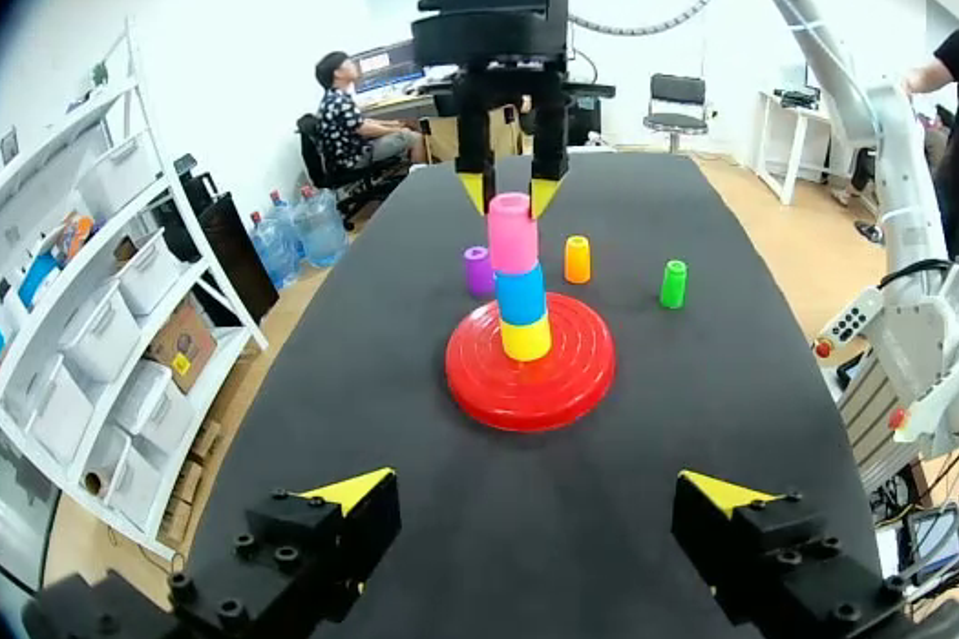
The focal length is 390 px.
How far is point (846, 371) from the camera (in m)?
0.726
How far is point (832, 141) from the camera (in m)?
2.101
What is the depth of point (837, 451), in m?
0.276
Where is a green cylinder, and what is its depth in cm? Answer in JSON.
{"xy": [673, 291], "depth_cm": 42.1}
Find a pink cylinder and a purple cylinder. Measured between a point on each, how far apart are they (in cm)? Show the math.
Pink cylinder: pixel (510, 223), depth ≈ 27.4 cm
Purple cylinder: pixel (477, 269), depth ≈ 46.4 cm
Gap in the image plane ≈ 5.2 cm
Depth gap = 46.4 − 27.4 = 19.0 cm
Straight-line distance = √(gap in the image plane² + depth gap²) = √(5.2² + 19.0²) = 19.7 cm
